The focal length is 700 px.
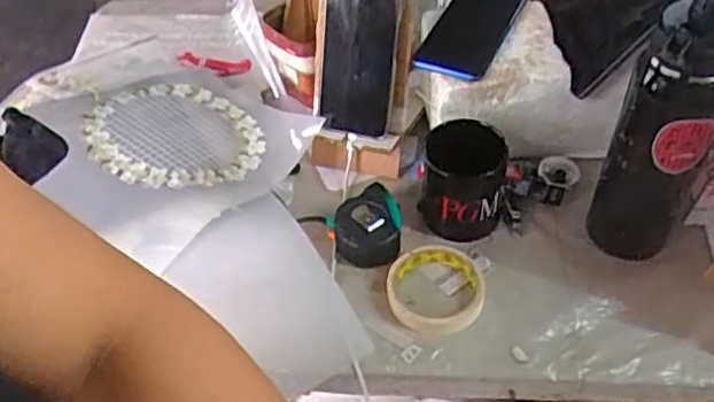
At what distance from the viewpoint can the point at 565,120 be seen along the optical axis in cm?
75.4

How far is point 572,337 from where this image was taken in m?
0.653

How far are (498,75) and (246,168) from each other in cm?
28.6

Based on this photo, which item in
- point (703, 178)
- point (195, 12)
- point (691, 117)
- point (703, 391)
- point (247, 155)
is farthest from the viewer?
point (195, 12)

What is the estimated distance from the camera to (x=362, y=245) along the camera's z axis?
0.723 meters

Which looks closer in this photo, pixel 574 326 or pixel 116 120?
pixel 574 326

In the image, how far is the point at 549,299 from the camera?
684mm

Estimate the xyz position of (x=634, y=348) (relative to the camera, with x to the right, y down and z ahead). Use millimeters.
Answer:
(255, 136, 646)

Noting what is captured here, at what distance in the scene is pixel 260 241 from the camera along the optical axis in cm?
69.1

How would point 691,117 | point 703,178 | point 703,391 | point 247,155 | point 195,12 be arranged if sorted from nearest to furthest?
1. point 691,117
2. point 703,391
3. point 703,178
4. point 247,155
5. point 195,12

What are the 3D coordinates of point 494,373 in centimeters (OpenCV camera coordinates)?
(12.4, 15.6, 63.5)

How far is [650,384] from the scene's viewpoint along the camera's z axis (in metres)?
0.626

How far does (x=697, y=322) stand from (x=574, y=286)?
0.113 m

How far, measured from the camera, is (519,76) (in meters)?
0.734

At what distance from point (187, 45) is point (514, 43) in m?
0.502

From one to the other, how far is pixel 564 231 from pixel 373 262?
20.2 cm

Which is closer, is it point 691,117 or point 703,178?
point 691,117

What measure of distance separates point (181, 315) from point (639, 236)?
0.551 m

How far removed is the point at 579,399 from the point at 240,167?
0.413 metres

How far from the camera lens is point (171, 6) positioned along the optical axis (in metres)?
1.099

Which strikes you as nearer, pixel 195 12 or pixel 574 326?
pixel 574 326

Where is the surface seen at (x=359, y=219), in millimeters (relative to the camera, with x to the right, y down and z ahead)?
(3, 19, 721)

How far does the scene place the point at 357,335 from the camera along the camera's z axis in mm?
654
